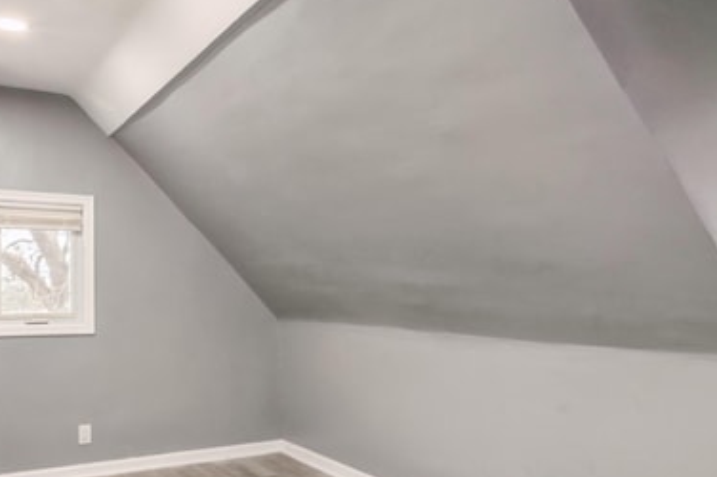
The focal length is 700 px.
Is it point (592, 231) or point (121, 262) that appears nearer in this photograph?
point (592, 231)

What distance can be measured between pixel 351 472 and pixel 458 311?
1.47m

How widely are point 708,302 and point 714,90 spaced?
0.66 metres

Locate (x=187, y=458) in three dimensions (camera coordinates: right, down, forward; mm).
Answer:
(-1148, 1479, 4585)

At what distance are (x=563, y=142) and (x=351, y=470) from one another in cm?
276

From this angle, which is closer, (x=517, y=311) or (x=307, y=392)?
(x=517, y=311)

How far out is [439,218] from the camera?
9.25 feet

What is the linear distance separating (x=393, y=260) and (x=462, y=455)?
1.02 m

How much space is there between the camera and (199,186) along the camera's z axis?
407cm

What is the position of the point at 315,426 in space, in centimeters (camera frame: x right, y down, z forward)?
(-29, 125, 460)

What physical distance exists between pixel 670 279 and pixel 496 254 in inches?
26.3

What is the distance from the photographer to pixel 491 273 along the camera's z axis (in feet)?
9.54

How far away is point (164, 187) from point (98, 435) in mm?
1637

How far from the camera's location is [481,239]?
2.76 m

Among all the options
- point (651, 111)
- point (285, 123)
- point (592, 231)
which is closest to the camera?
point (651, 111)

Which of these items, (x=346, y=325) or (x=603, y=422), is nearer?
(x=603, y=422)

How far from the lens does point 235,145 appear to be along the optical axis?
3.40 m

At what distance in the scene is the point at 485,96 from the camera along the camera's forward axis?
7.10 ft

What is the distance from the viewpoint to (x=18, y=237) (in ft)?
13.8

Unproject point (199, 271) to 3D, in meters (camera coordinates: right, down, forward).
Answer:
(-1.09, 0.23, 4.73)

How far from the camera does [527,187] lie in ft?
7.79

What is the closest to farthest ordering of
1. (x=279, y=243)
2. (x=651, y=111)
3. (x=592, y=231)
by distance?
(x=651, y=111), (x=592, y=231), (x=279, y=243)

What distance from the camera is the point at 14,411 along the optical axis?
4.05m
